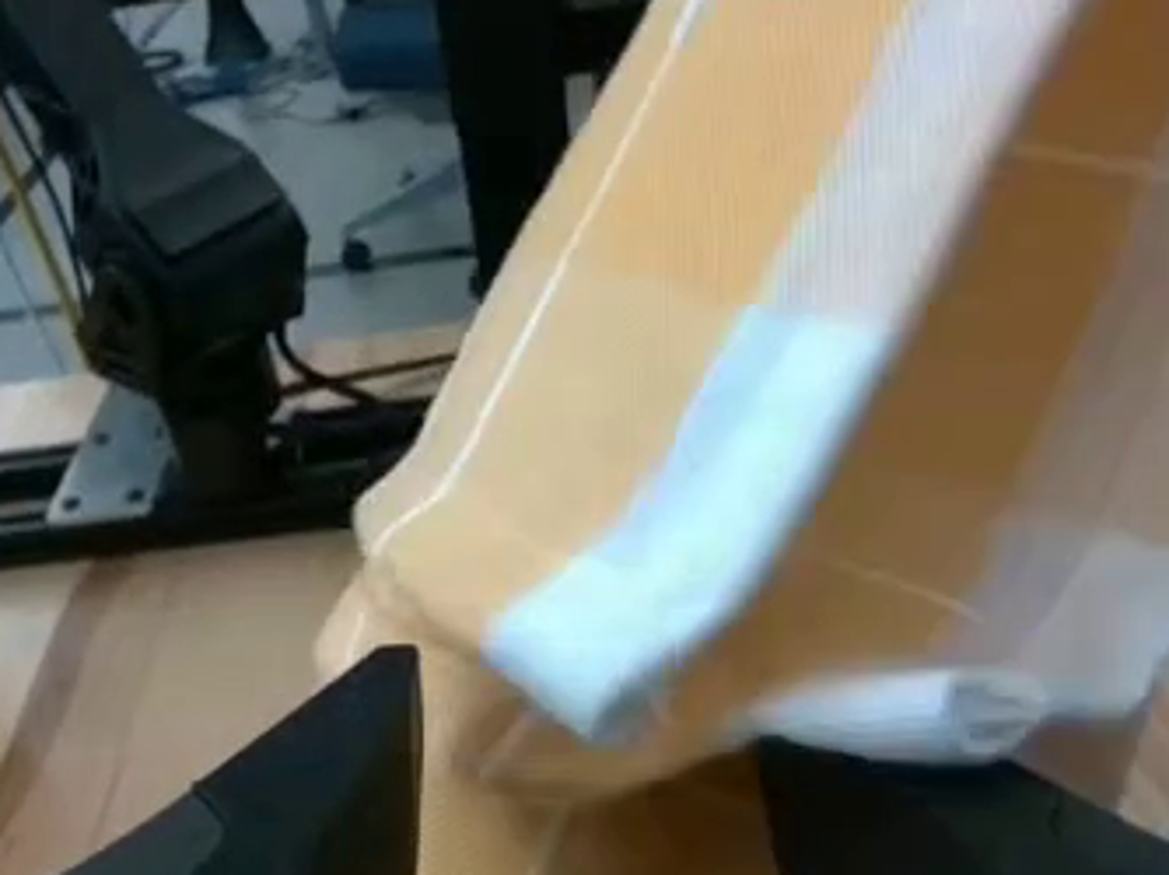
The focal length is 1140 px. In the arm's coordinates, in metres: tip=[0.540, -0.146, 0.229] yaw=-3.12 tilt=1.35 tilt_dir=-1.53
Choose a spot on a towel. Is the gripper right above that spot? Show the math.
Towel: at (565, 873)
Spot straight below the gripper: (594, 695)
Gap right in the picture ≈ -0.004 m
Gap up in the picture ≈ -0.010 m
Picture right, in the arm's axes = (cos(yaw), sin(yaw)) = (cos(-3.12), sin(-3.12)) = (-1.000, -0.022)
Picture up, in the arm's axes = (-sin(yaw), cos(yaw)) = (0.022, -1.000)
Move = gap right × picture right + gap up × picture up = -0.004 × (-1.000, -0.022) + (-0.010) × (0.022, -1.000) = (0.004, 0.010) m
Goal = tip + move = (0.540, -0.146) + (0.004, 0.010) = (0.544, -0.136) m
Distance to move = √(0.004² + 0.010²) = 0.011 m
Lined up (within 0.02 m)? 0.011 < 0.02, so yes
